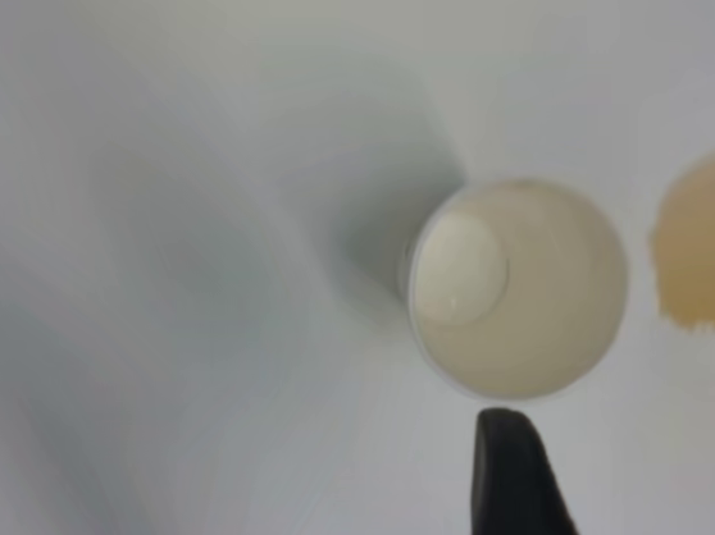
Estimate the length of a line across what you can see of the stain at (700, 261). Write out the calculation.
Real size ≈ 9.3 cm
Opposite edges: (700, 163), (700, 325)
Size in the image = 325 - 163 = 162 px
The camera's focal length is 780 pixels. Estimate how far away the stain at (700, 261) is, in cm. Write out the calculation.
Depth = focal length * real size / size in the image = 780 * 9.3 / 162 = 44.8 cm
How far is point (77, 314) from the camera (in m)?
0.42
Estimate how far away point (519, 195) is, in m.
0.42
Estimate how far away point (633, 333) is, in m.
0.45
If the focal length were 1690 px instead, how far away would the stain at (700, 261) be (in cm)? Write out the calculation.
Depth = focal length * real size / size in the image = 1690 * 9.3 / 162 = 97.0 cm
